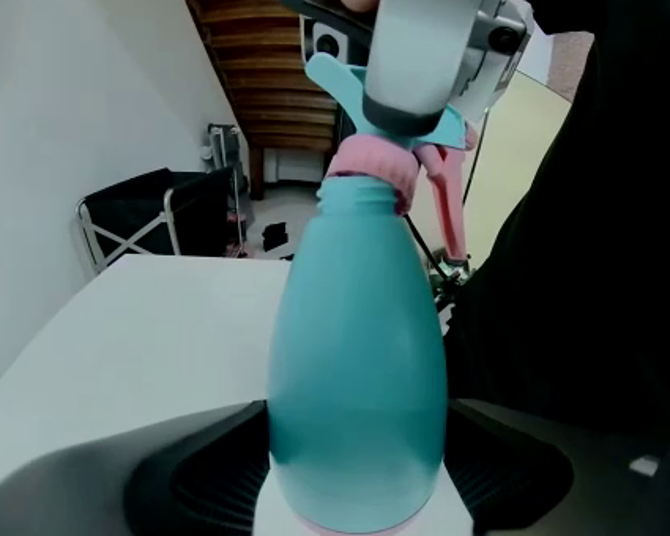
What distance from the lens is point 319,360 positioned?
62mm

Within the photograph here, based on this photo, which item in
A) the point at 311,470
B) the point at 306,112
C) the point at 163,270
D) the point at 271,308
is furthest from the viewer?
the point at 306,112

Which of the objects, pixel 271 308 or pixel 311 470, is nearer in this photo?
pixel 311 470

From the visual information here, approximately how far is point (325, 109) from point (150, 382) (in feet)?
9.39

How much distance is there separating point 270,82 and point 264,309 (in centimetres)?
254.5

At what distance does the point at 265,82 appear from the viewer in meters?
1.99

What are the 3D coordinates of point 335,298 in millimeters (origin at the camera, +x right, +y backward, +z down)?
(0, -63, 8)

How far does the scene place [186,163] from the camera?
163.5 cm

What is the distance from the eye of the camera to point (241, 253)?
1869 mm

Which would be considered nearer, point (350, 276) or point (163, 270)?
point (350, 276)

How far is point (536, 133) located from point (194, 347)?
224.5cm

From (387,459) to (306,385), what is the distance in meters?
0.03

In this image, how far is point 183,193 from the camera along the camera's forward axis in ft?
2.92

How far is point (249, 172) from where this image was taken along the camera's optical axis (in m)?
3.11

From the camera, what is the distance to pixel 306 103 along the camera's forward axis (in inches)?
90.21

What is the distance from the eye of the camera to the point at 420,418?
0.193 ft

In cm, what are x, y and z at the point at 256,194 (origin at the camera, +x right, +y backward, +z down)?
(-112.9, -332.1, -105.2)

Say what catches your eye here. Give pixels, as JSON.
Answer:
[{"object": "pink collar", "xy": [369, 160]}]
